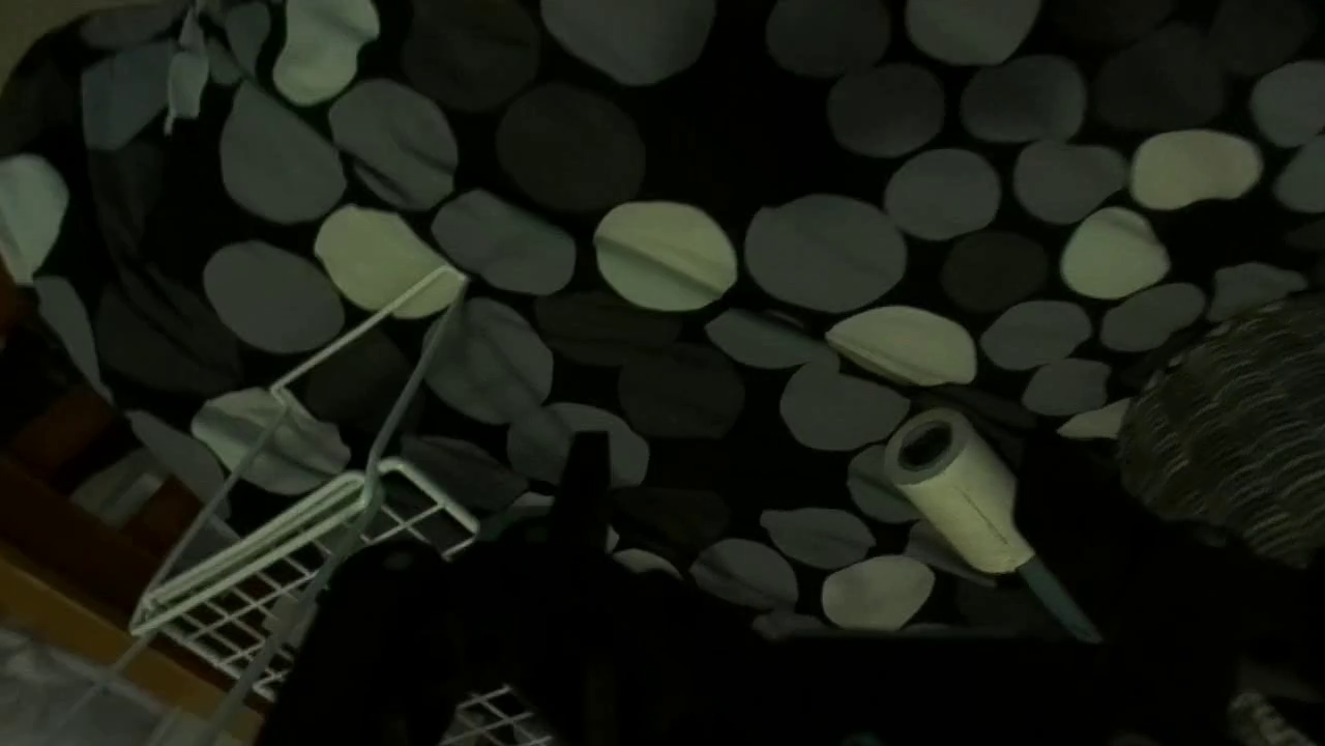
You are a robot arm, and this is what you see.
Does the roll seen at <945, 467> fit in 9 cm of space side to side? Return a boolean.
true
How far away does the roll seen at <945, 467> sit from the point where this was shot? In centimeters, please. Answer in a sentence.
The roll seen at <945, 467> sits about 47.2 cm away.
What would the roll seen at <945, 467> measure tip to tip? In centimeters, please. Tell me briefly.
around 12.2 cm
